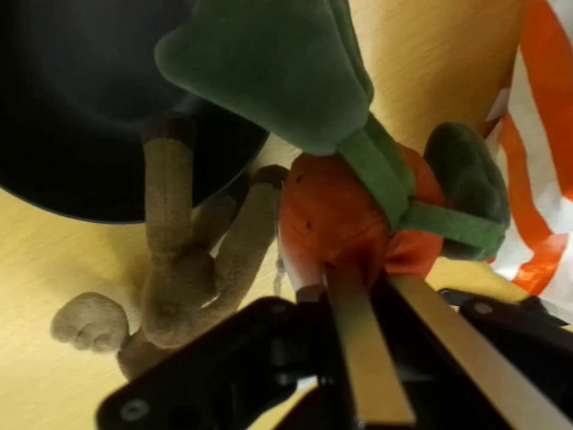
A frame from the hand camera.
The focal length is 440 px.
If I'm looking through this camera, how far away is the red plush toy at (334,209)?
~135 millimeters.
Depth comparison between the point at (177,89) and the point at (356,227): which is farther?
The point at (177,89).
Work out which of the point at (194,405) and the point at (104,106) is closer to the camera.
The point at (194,405).
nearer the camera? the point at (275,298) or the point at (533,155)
The point at (275,298).
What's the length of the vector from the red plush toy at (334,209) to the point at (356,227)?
~9 millimeters.
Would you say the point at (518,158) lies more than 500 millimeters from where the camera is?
No.
